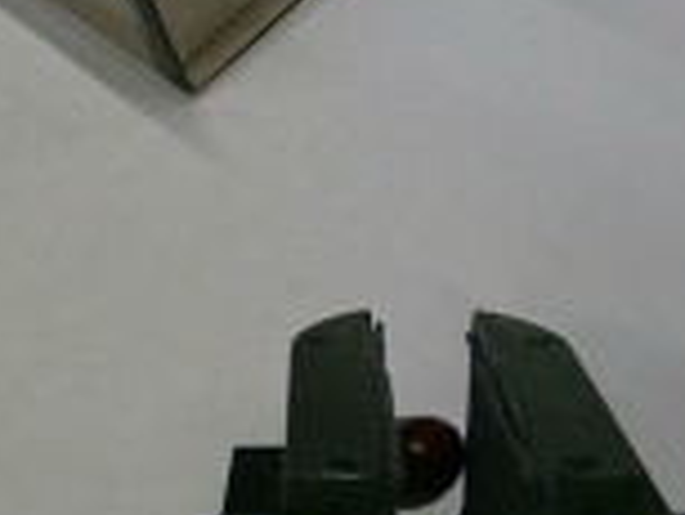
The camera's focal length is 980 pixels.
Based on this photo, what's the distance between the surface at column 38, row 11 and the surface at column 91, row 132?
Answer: 37 millimetres.
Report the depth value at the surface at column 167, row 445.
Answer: 139 millimetres.
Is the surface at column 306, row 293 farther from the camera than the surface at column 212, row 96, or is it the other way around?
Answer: The surface at column 212, row 96.
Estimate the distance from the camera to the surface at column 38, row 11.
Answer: 196 millimetres.
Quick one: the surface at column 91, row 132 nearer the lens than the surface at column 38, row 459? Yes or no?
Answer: No.
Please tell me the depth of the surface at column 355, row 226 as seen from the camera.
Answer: 156 millimetres.
